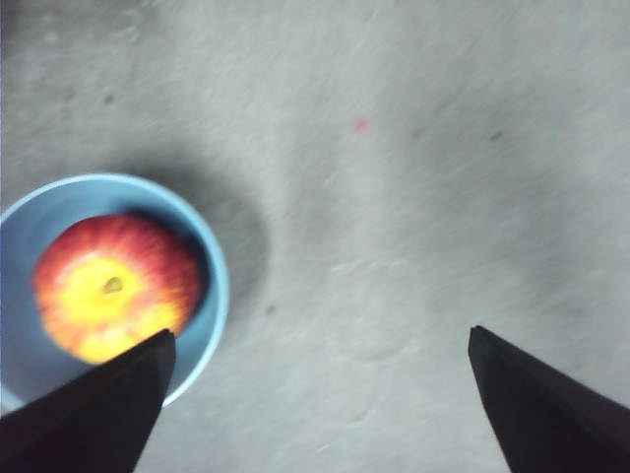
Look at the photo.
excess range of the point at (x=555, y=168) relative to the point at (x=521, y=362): 20 cm
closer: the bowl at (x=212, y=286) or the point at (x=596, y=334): The bowl at (x=212, y=286)
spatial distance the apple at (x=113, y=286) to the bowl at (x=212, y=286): 5 cm
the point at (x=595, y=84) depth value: 31 cm
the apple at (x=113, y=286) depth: 20 cm
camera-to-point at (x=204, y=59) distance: 29 cm
